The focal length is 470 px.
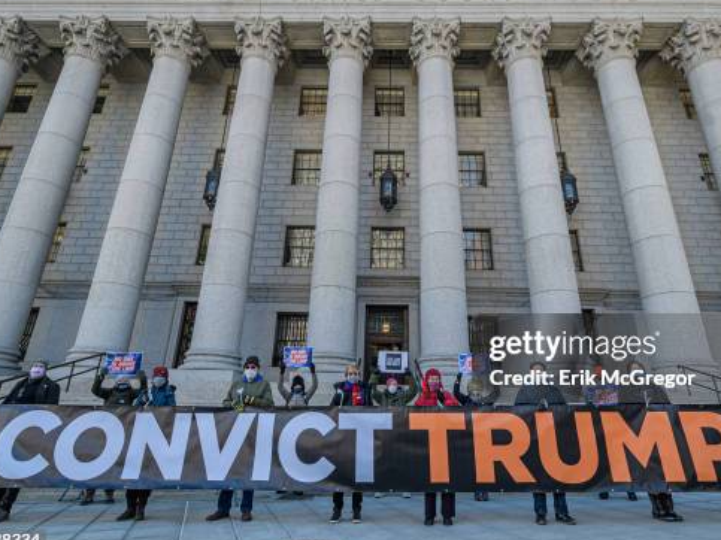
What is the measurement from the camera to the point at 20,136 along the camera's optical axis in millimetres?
21922

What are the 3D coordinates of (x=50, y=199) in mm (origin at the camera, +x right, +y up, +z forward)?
(-10141, 2344, 15926)

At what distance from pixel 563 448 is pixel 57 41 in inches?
898

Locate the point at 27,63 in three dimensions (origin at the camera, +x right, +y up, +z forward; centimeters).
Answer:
(-1326, 829, 1931)

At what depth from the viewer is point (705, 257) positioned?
1798cm

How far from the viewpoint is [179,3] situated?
18110 mm

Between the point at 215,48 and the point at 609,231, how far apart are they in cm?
1818

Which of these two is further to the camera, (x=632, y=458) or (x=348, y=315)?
(x=348, y=315)

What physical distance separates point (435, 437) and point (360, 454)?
103cm

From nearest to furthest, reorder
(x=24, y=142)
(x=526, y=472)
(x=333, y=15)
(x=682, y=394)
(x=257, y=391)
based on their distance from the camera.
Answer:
(x=526, y=472) < (x=257, y=391) < (x=682, y=394) < (x=333, y=15) < (x=24, y=142)

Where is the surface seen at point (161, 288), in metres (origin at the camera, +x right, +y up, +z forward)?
(-7.78, -0.72, 18.97)

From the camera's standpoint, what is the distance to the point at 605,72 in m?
16.7

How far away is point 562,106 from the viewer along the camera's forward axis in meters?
21.1

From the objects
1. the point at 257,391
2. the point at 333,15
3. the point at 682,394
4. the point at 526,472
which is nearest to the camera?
the point at 526,472

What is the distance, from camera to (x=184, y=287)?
18.9 m

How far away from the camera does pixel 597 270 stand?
724 inches

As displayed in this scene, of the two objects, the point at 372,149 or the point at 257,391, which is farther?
the point at 372,149

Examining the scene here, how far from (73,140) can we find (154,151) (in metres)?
3.12

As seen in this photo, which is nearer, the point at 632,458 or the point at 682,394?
the point at 632,458

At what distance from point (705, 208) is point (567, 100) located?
7599mm

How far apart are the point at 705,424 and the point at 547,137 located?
11635 millimetres

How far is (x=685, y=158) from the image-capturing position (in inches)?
771

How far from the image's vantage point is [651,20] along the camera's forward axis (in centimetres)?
1667
